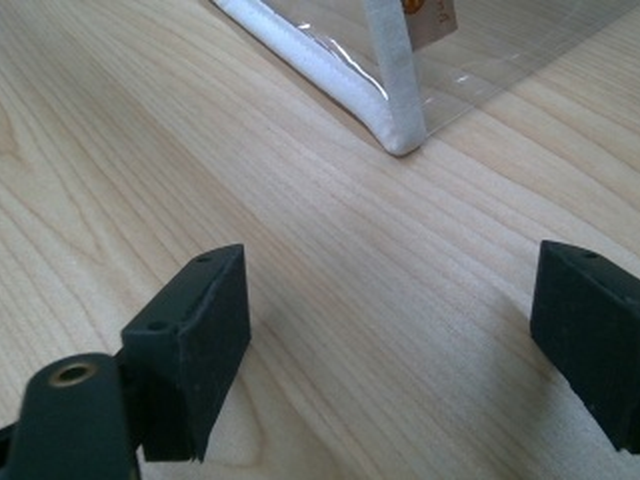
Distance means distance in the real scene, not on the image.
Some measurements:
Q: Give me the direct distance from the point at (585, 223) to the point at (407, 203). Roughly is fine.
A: approx. 5 cm
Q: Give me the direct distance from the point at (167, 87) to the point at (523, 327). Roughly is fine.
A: approx. 13 cm
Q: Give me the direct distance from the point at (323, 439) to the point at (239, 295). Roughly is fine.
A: approx. 4 cm
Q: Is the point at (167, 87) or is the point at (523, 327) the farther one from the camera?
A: the point at (167, 87)
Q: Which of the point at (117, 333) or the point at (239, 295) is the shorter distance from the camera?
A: the point at (239, 295)
